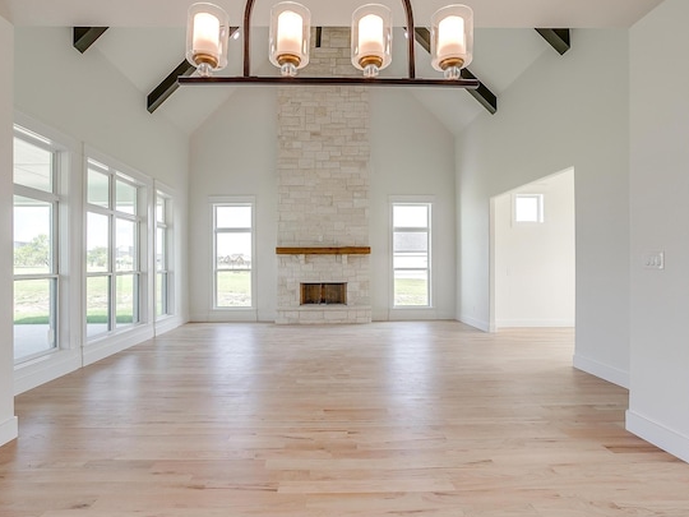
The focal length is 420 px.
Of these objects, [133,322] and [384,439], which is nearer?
[384,439]

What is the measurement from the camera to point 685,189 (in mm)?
2346

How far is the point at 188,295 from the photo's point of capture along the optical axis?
777cm

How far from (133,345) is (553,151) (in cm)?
572

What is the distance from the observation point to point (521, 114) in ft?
18.6

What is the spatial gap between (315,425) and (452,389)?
1376 mm

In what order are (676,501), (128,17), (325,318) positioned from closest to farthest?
1. (676,501)
2. (128,17)
3. (325,318)

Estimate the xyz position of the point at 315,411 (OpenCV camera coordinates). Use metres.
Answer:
(-0.21, 1.11, 3.06)

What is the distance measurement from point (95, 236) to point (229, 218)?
327 centimetres

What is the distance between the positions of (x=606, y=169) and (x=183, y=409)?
4.22 meters

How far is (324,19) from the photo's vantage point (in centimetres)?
259

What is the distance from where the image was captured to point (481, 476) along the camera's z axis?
217cm

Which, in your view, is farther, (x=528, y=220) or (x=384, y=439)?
(x=528, y=220)

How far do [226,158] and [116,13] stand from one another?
551 centimetres

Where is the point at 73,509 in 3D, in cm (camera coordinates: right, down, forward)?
(-120, 111, 183)

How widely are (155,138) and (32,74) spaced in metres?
2.68

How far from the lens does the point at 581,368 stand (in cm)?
436

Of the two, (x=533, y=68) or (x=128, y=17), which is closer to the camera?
(x=128, y=17)

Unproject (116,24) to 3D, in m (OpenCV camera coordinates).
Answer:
(-1.43, -1.47, 2.63)

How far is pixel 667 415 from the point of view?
2.49 meters

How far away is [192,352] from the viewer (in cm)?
507

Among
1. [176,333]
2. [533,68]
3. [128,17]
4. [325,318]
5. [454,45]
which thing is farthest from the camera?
[325,318]

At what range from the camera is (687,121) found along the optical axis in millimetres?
2351
